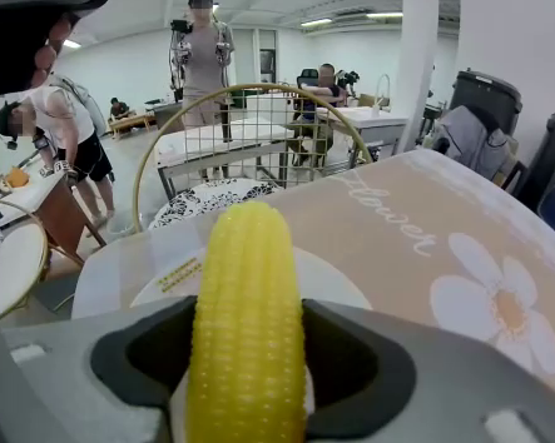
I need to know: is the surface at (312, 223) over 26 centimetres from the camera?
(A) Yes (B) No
(B)
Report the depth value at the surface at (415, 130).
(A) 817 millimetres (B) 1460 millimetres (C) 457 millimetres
(B)
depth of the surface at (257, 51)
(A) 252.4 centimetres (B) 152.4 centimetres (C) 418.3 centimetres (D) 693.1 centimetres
(C)
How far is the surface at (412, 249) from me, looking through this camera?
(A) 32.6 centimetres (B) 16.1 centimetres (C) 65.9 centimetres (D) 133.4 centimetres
(B)
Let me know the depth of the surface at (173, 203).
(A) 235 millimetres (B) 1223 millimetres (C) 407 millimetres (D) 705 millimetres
(C)
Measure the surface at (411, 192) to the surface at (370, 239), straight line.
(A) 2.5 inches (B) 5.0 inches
(B)
